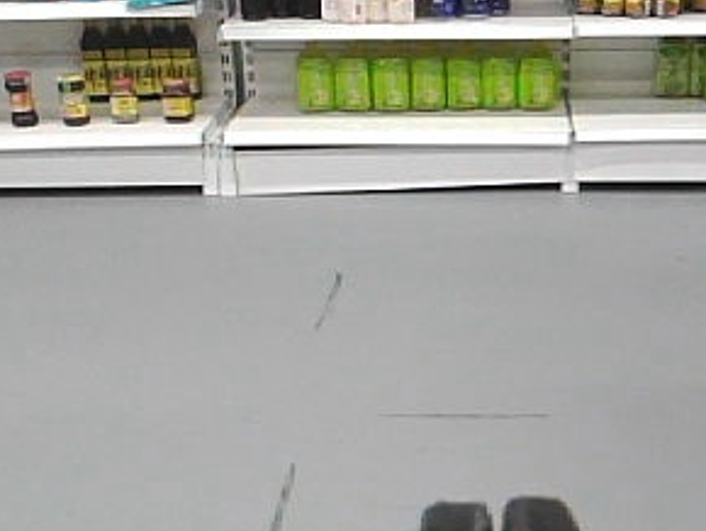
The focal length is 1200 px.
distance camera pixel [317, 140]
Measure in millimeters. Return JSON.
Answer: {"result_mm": 3060}
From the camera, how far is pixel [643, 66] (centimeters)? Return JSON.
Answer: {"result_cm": 328.3}
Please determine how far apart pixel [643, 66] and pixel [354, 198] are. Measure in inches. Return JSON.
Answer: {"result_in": 35.9}
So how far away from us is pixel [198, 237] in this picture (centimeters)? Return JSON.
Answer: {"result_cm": 286.3}
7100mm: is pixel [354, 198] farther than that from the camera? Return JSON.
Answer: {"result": false}
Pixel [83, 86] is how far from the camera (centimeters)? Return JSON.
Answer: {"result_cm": 322.2}
